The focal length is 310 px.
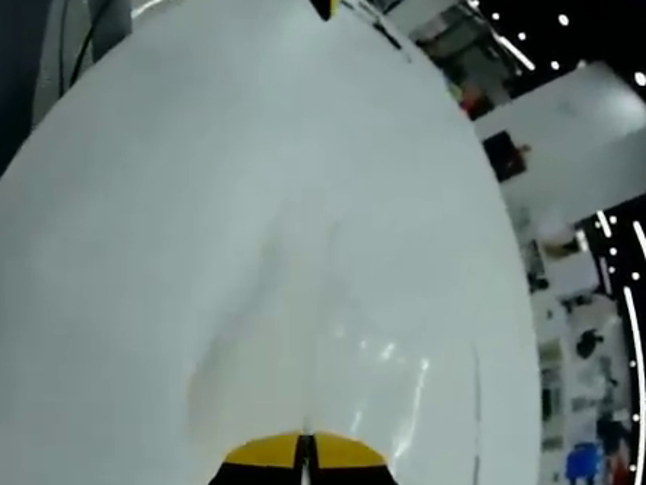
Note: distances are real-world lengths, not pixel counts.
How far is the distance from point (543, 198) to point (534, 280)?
694 mm

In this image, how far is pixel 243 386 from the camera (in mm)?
172

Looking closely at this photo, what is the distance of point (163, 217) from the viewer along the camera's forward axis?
18.0cm

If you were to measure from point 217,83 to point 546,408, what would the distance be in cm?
464.6

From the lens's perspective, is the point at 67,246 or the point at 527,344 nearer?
the point at 67,246

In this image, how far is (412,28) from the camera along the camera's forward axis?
455.3 cm

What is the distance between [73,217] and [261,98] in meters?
0.22

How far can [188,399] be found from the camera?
0.15 m

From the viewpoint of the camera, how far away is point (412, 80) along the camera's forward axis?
80.9 centimetres

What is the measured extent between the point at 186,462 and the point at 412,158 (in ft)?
1.69

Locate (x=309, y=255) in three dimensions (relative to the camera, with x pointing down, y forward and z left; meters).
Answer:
(0.011, 0.252, 0.011)

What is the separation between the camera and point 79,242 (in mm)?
136

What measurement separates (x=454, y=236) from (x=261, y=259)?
395 mm

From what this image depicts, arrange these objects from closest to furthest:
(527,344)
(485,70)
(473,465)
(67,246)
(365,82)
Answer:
(67,246) → (473,465) → (365,82) → (527,344) → (485,70)

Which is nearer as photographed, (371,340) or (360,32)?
(371,340)

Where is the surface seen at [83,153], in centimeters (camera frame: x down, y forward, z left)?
(-6.5, 15.3, 15.5)

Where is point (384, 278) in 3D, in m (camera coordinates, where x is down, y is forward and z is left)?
(0.037, 0.312, -0.064)

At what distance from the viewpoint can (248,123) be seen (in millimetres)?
265

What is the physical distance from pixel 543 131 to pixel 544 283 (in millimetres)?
1316

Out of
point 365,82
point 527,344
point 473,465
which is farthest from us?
point 527,344

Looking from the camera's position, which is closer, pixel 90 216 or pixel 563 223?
pixel 90 216

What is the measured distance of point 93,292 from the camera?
133 millimetres

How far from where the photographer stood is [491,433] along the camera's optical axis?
1.250ft
